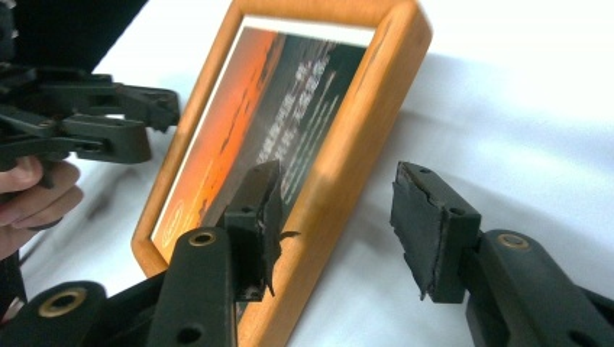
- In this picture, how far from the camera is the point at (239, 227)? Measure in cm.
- 7.3 centimeters
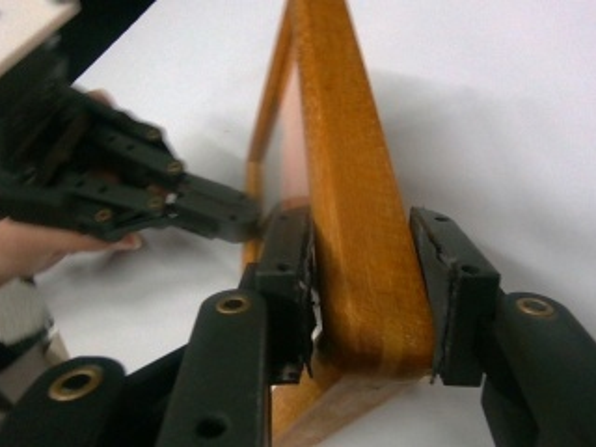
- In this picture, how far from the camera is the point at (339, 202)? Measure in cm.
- 9.5 centimeters
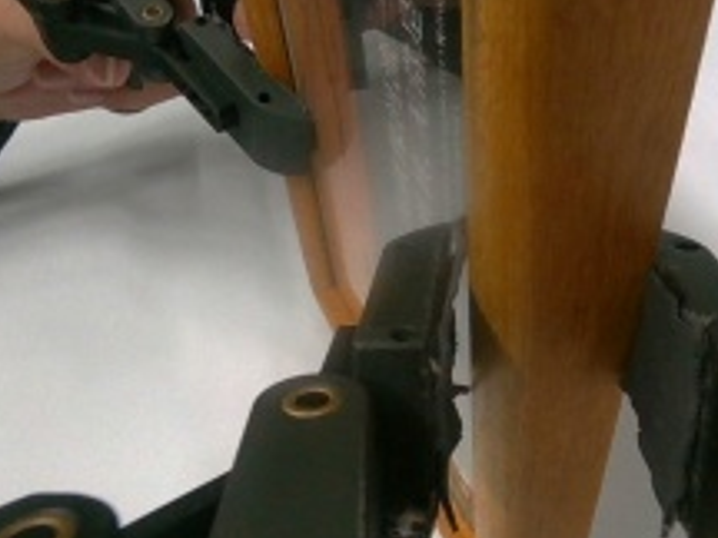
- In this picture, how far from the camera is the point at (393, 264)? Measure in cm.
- 9.0 centimeters
